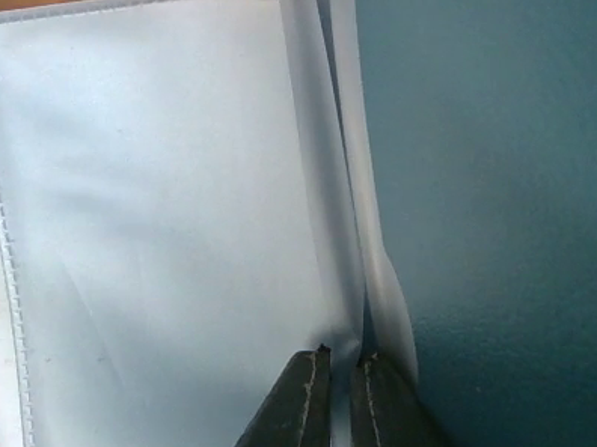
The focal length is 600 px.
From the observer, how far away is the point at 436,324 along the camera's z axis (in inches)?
3.44

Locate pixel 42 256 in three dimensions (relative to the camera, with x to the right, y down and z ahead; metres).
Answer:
(-0.051, 0.006, 0.124)

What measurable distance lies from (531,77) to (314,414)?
0.050m

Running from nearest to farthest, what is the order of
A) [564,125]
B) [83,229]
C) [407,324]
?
[564,125] → [407,324] → [83,229]

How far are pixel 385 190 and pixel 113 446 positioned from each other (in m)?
0.086

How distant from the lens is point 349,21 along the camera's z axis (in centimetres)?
8.6

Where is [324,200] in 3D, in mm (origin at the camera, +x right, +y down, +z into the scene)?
(4, -4, 95)

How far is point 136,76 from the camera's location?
10.4cm

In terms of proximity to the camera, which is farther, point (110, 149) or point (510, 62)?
point (110, 149)

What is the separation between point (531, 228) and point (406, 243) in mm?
20

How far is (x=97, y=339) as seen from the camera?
126mm

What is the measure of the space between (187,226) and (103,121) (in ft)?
0.082

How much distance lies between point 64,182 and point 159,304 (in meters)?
0.030

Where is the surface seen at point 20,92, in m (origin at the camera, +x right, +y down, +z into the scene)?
(-0.052, -0.025, 0.113)

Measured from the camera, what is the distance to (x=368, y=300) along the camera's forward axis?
0.315ft

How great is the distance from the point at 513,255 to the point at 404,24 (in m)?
0.035

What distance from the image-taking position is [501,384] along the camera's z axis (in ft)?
0.268

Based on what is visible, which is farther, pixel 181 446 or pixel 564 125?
pixel 181 446

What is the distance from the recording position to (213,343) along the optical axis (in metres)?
0.114

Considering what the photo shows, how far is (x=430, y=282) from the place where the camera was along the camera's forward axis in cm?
8.6

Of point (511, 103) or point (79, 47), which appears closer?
point (511, 103)

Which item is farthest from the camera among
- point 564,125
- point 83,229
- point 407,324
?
point 83,229

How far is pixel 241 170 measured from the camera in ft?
0.330
